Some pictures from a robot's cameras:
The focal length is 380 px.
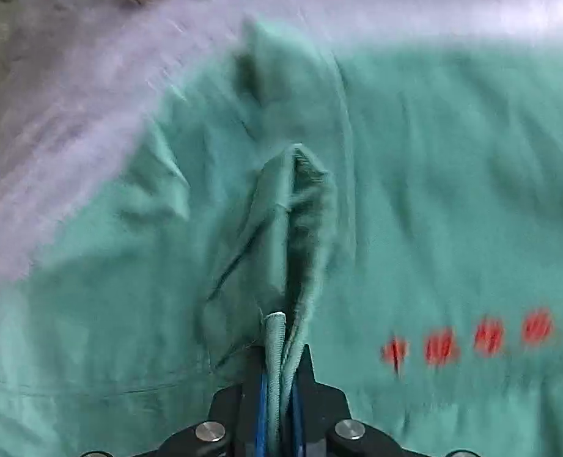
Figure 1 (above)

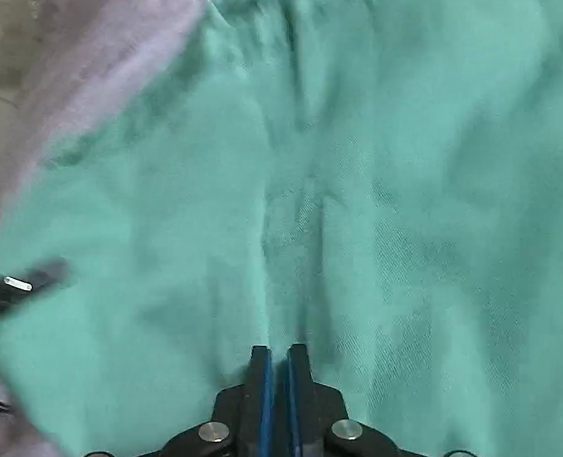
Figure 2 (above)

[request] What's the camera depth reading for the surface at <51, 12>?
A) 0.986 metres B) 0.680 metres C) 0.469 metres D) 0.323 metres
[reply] A)
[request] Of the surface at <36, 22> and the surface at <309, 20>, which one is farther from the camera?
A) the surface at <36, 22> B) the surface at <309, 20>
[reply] A)
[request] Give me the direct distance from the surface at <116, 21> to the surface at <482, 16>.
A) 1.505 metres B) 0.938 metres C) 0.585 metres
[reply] C)
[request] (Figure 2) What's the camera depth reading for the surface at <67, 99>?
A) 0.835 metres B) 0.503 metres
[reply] B)
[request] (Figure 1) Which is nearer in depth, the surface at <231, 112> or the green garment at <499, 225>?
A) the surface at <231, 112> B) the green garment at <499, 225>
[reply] B)
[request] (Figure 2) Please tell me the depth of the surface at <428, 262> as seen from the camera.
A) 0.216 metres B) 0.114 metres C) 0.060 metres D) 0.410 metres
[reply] B)
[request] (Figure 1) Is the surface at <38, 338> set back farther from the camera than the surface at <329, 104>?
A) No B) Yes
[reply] B)
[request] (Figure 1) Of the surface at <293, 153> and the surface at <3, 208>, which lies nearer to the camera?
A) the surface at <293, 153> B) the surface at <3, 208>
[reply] A)
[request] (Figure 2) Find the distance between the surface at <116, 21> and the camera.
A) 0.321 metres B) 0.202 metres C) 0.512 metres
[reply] C)
